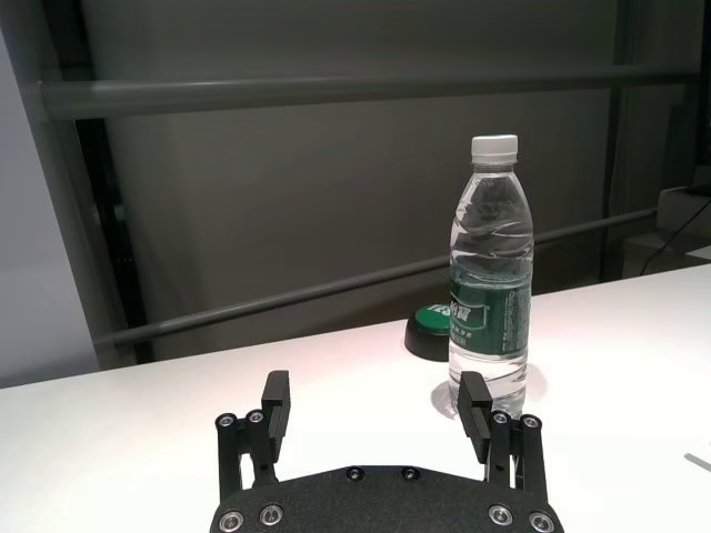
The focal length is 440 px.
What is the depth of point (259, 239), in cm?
92.6
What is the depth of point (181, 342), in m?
0.930
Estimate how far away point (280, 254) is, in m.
0.954
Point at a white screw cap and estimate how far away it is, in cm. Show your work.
Pixel: (490, 149)
Opposite edges: (471, 149), (517, 149)
Span in the image = 517 - 471 = 46 px
Physical span ≈ 3.1 cm
Distance from the camera = focal length * physical span / span in the image = 440 * 3.1 / 46 = 29.7 cm
